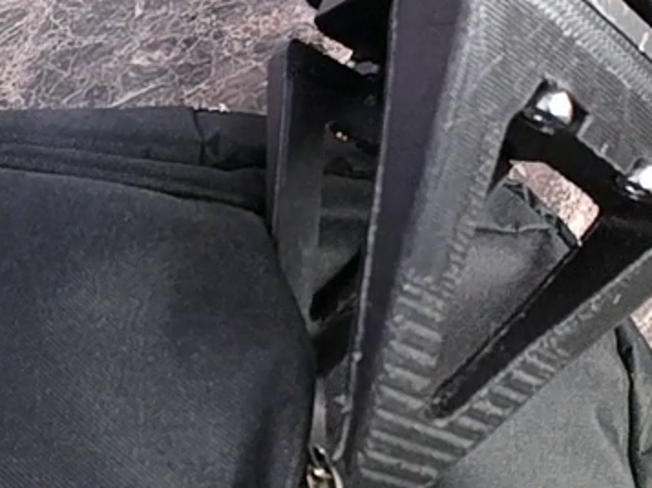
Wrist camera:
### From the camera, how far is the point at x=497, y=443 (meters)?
0.141 m

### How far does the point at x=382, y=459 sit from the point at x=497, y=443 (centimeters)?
5.8 cm

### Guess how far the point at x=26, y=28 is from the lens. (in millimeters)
266 mm

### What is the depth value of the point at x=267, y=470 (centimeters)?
10.7 cm

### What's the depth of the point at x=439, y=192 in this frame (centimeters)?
8.1 cm

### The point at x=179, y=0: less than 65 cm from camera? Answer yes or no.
yes

